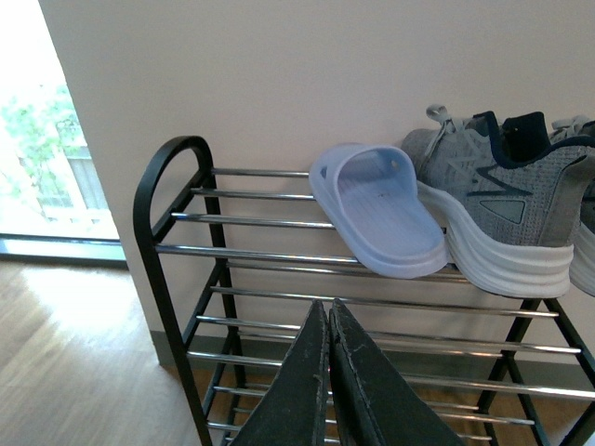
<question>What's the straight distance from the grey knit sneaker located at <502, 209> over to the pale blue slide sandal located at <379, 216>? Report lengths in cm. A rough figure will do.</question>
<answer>The grey knit sneaker located at <502, 209> and the pale blue slide sandal located at <379, 216> are 12 cm apart.</answer>
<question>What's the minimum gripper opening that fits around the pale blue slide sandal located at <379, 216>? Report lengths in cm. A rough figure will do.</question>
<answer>The pale blue slide sandal located at <379, 216> is roughly 9 cm across.</answer>
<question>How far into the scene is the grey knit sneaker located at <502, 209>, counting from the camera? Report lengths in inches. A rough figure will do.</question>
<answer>The range from the camera to the grey knit sneaker located at <502, 209> is 10 in.</answer>
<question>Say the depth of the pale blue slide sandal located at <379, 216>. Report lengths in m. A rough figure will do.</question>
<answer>Relative to the camera, the pale blue slide sandal located at <379, 216> sits at a depth of 0.36 m.</answer>
